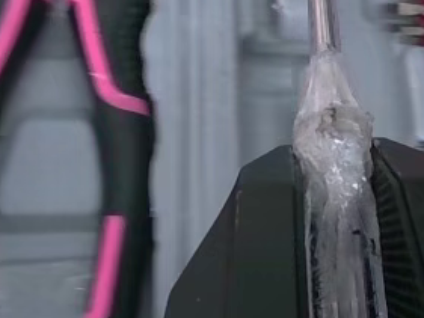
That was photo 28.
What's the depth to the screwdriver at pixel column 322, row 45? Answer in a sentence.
I'd say 4.2 inches.
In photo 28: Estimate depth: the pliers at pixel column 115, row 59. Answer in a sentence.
The pliers at pixel column 115, row 59 sit about 6.4 inches away.
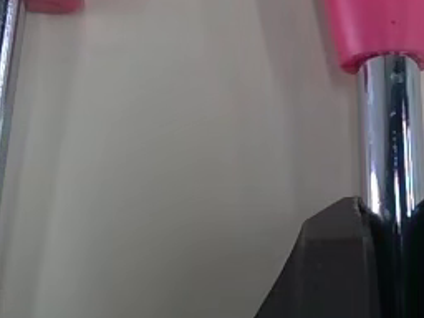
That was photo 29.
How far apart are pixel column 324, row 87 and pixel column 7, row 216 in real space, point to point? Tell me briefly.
About 2.1 inches apart.
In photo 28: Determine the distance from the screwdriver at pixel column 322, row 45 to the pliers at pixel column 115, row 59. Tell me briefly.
~2.8 inches
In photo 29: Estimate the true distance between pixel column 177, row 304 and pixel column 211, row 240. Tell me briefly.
Just about 0.4 inches.
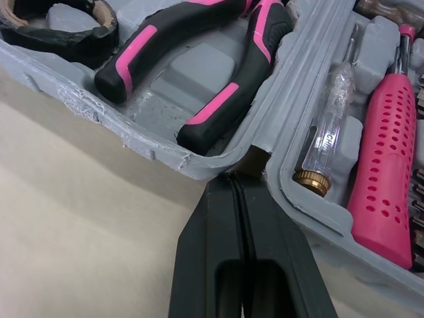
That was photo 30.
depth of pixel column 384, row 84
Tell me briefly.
5.3 inches.
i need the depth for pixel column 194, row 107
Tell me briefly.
Somewhere near 4.3 inches.
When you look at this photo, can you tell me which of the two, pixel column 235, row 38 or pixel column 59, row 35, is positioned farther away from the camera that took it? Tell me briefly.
Pixel column 235, row 38, by depth.
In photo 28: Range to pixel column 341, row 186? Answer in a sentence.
I'd estimate 3.3 inches.
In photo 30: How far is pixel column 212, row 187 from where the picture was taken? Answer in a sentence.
It's roughly 3.2 inches from the lens.
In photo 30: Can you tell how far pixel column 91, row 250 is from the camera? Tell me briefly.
Looks like 3.4 inches.
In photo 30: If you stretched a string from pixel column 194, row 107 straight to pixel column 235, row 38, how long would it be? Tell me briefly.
Roughly 1.9 inches in a straight line.
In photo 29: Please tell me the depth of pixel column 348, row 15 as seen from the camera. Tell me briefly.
Approximately 3.7 inches.
